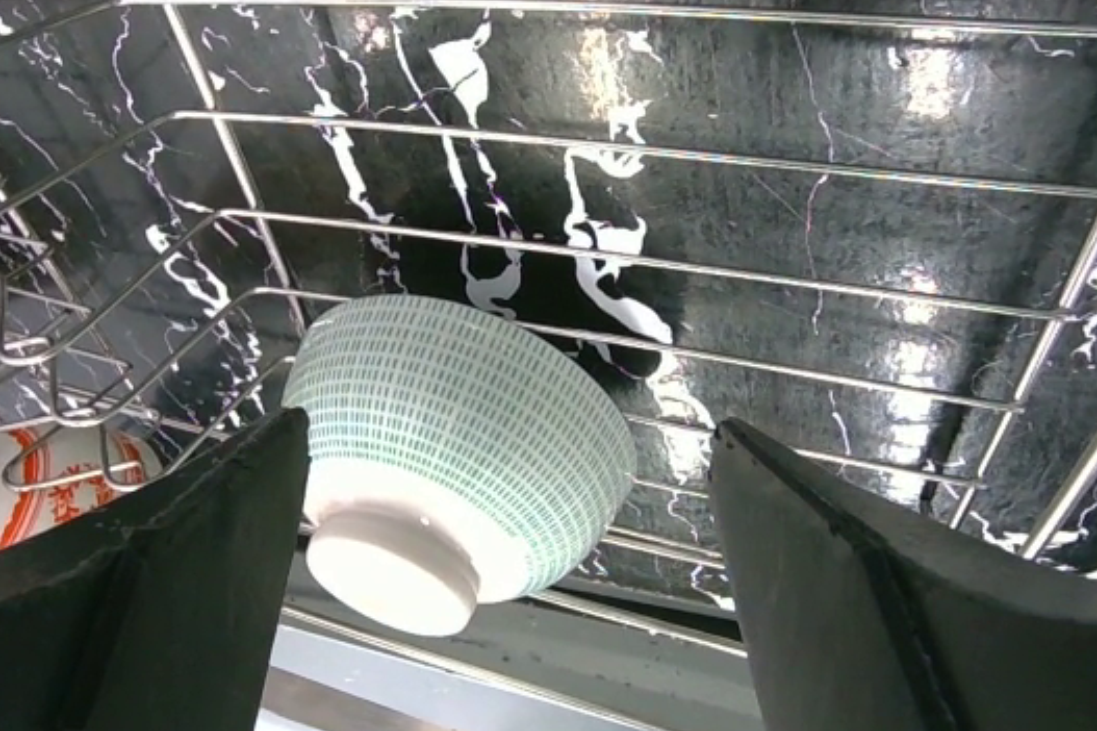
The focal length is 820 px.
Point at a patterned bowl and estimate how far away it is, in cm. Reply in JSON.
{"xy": [473, 457], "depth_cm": 20.4}
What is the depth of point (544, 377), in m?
0.213
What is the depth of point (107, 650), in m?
0.077
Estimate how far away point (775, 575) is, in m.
0.112
